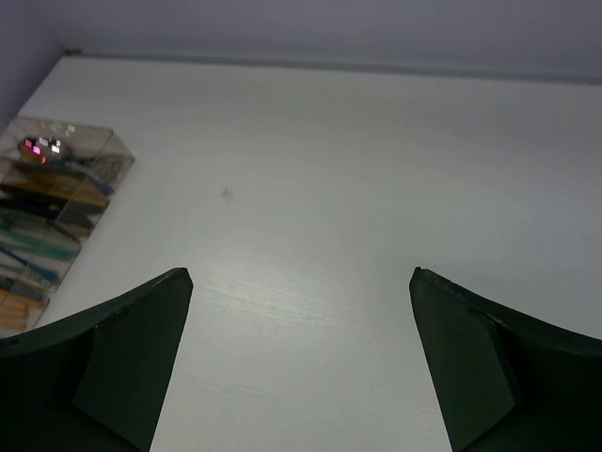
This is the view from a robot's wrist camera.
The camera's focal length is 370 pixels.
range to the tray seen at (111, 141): 527 millimeters
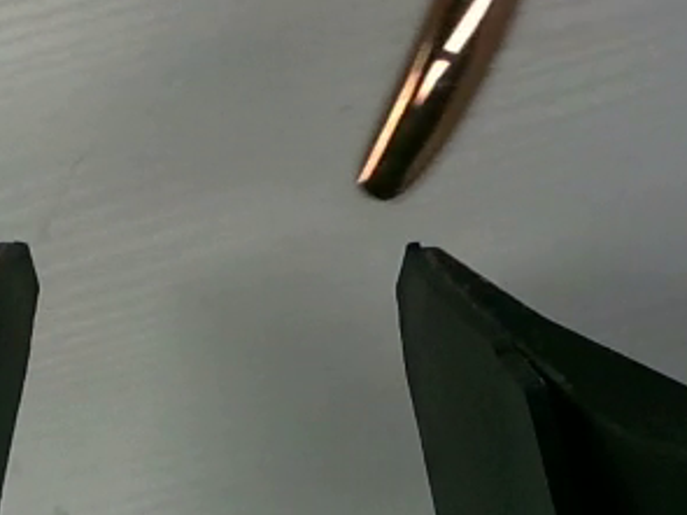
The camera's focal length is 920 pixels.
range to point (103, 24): 201 millimeters
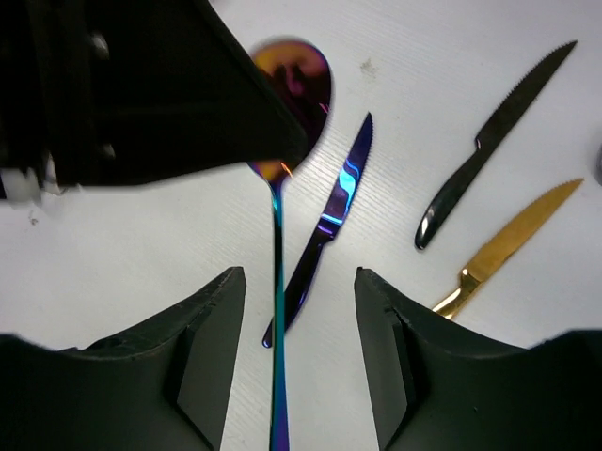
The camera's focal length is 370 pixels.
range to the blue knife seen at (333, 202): 309 millimeters
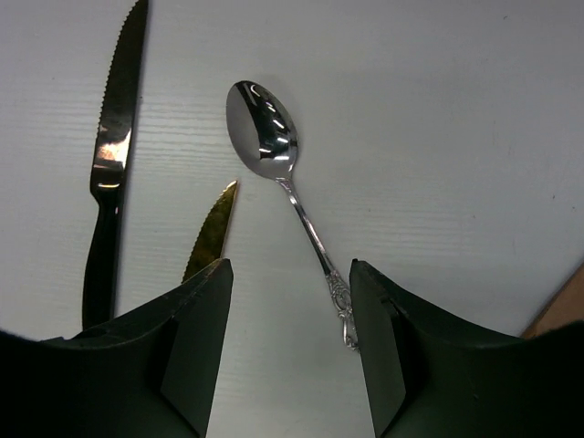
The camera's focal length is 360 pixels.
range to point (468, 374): 48 millimeters
